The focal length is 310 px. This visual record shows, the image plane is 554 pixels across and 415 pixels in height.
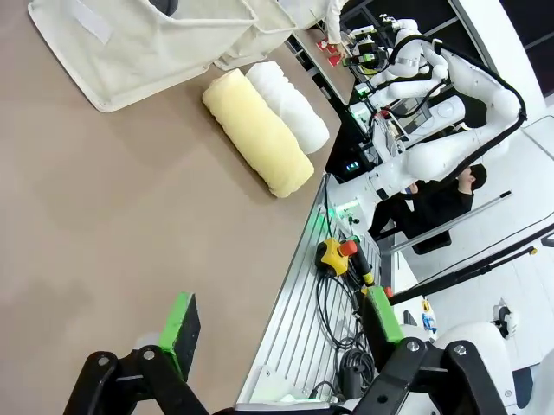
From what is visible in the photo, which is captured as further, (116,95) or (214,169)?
(214,169)

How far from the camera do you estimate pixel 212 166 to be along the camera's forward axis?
1.398 ft

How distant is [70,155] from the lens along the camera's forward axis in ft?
0.850

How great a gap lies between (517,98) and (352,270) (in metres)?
0.708

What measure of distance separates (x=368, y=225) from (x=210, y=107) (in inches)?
30.05

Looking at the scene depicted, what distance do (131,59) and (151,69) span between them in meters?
0.034

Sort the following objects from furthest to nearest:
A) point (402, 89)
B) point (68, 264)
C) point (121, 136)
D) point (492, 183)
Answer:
point (492, 183) > point (402, 89) > point (121, 136) > point (68, 264)

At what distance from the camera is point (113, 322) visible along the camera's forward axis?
0.232 meters

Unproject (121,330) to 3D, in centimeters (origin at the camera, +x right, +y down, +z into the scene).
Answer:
(-13.3, 10.1, 23.4)

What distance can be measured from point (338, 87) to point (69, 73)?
1.948 meters

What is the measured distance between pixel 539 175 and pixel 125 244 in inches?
133.49

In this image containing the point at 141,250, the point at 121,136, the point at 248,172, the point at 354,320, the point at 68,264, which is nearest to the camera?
the point at 68,264

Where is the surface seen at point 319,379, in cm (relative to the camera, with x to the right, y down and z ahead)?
(9.4, 36.8, 62.2)

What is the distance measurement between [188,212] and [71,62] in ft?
0.762

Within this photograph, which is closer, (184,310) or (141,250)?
(184,310)

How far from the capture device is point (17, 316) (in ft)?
0.549

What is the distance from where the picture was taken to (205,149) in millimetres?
428

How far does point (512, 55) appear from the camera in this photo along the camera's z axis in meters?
2.689

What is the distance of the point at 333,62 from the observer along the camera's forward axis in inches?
87.51

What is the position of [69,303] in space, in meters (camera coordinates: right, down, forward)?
(-0.168, 0.073, 0.208)

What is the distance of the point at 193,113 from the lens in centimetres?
44.0

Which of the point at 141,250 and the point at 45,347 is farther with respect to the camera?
the point at 141,250

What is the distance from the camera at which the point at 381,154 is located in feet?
7.085
